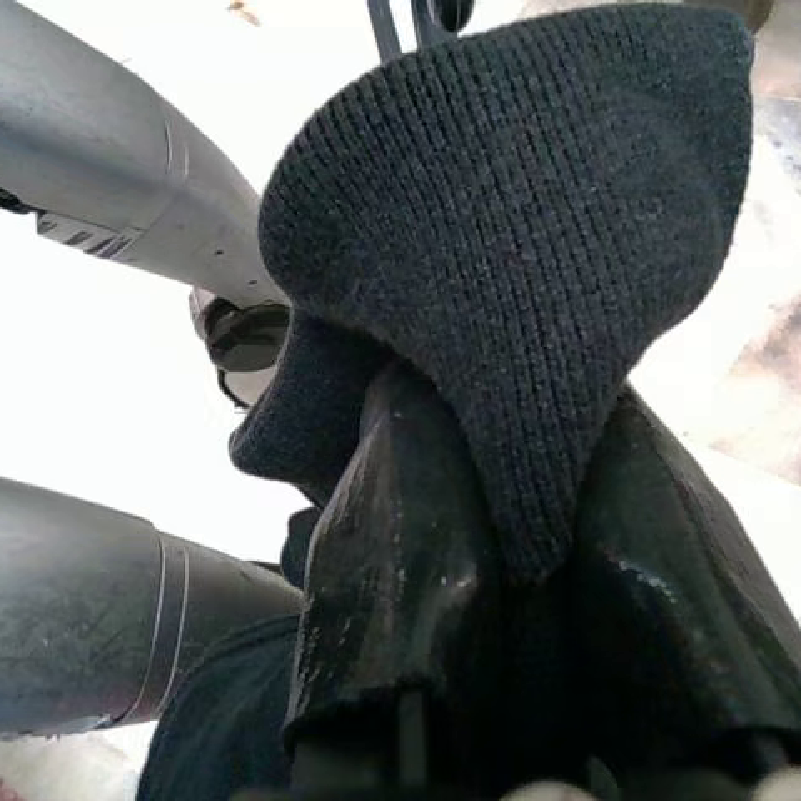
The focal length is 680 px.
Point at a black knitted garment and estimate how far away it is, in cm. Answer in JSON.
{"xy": [508, 207], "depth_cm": 6.1}
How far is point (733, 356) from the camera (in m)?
0.85
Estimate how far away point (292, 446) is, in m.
0.12
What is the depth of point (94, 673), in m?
0.26
